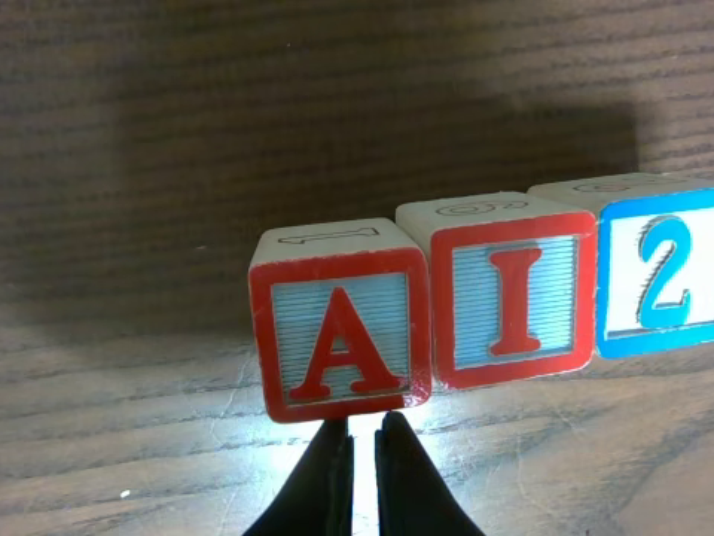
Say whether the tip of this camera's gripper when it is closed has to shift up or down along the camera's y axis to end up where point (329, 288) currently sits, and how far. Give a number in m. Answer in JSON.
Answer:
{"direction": "up", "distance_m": 0.031}

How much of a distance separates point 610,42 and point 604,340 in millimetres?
66

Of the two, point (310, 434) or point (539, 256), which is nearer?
point (539, 256)

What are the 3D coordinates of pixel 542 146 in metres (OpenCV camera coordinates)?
(0.042, -0.027, 0.109)

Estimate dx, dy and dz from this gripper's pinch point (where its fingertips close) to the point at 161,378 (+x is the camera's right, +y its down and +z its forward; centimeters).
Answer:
(-4.5, -0.8, 1.7)

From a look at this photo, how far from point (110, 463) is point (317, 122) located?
94mm

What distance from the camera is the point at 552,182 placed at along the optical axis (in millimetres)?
111

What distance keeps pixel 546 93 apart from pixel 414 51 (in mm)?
31

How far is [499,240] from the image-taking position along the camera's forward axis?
81 mm

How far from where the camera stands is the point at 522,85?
0.345 ft

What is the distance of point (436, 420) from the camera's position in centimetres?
12.4

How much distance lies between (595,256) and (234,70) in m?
0.078

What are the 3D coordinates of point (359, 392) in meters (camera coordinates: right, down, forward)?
(0.000, 0.022, 0.084)

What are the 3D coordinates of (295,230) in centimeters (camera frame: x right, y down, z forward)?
(-1.3, -0.8, 10.3)

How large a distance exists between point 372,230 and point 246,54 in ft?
0.143

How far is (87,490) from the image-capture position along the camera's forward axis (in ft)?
0.384

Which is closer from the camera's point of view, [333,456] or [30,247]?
[333,456]

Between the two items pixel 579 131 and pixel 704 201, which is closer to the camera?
pixel 704 201

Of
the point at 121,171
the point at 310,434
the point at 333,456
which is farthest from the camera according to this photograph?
the point at 310,434

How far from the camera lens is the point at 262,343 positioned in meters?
0.080

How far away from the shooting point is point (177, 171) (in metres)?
0.101

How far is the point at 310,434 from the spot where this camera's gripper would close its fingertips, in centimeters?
2.9

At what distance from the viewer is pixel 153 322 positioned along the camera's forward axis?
0.109 meters

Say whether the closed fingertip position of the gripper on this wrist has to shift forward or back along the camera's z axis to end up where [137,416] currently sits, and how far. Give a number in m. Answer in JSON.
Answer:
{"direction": "forward", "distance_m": 0.019}

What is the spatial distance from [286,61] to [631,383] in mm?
119

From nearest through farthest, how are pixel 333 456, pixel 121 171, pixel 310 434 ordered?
pixel 333 456 → pixel 121 171 → pixel 310 434

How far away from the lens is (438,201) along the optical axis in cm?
10.5
